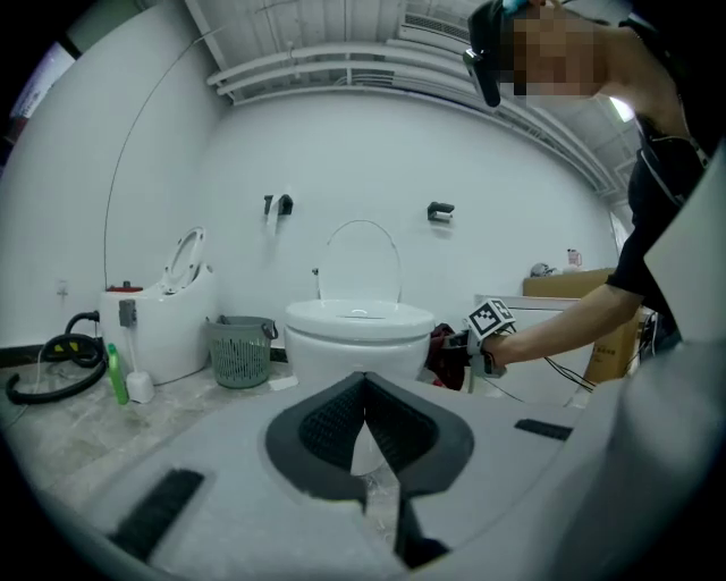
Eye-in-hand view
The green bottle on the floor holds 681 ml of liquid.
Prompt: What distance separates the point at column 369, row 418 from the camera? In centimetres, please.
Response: 9.1

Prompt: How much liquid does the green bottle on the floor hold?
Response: 681 ml

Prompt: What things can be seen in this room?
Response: Toilets, a basket, a green bottle, a black hose, a cardboard box, pipes and a person

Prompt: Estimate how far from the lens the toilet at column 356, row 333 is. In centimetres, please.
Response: 21.2

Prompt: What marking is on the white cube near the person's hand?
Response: A black and white square code

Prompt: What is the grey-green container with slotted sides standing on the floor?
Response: A plastic basket

